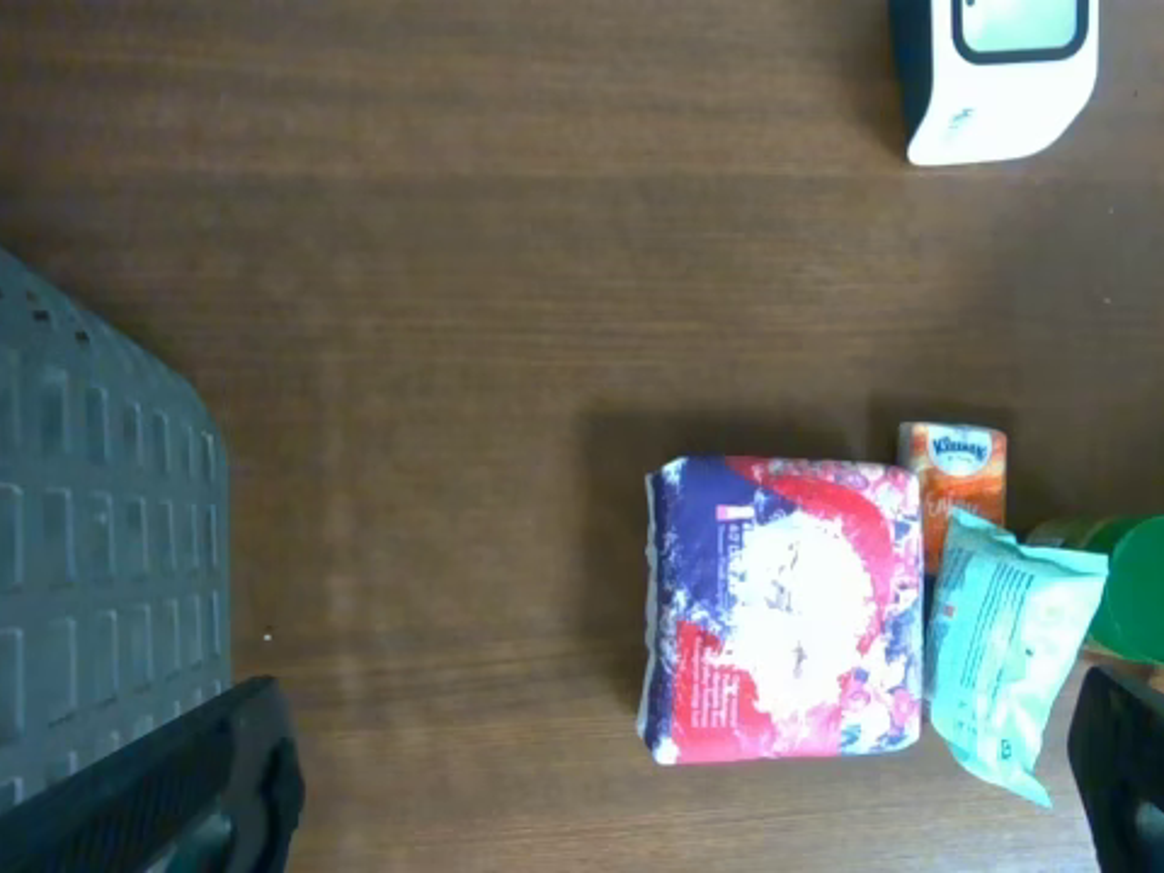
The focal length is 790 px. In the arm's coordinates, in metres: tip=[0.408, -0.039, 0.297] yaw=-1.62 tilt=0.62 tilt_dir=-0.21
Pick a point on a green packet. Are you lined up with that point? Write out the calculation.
Green packet: pixel (1017, 592)
Spot straight below the gripper: (618, 598)
Gap right in the picture ≈ 0.174 m
Gap up in the picture ≈ 0.007 m
Picture right, in the arm's axes = (cos(yaw), sin(yaw)) = (cos(-1.62), sin(-1.62)) = (-0.049, -0.999)
Picture up, in the arm's axes = (-sin(yaw), cos(yaw)) = (0.999, -0.049)
Move = gap right × picture right + gap up × picture up = 0.174 × (-0.049, -0.999) + 0.007 × (0.999, -0.049) = (-0.002, -0.174) m
Target = tip + move = (0.408, -0.039) + (-0.002, -0.174) = (0.406, -0.213) m
Length of the move = √((-0.002)² + (-0.174)²) = 0.174 m
Lined up (within 0.02 m)? 0.174 ≥ 0.02, so no
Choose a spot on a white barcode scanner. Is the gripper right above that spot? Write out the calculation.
White barcode scanner: pixel (995, 56)
Spot straight below the gripper: (618, 598)
Gap right in the picture ≈ 0.177 m
Gap up in the picture ≈ 0.267 m
Picture right, in the arm's axes = (cos(yaw), sin(yaw)) = (cos(-1.62), sin(-1.62)) = (-0.049, -0.999)
Picture up, in the arm's axes = (-sin(yaw), cos(yaw)) = (0.999, -0.049)
Move = gap right × picture right + gap up × picture up = 0.177 × (-0.049, -0.999) + 0.267 × (0.999, -0.049) = (0.258, -0.190) m
Target = tip + move = (0.408, -0.039) + (0.258, -0.190) = (0.666, -0.229) m
Length of the move = √(0.258² + (-0.190)²) = 0.320 m
Lined up (within 0.02 m)? 0.320 ≥ 0.02, so no
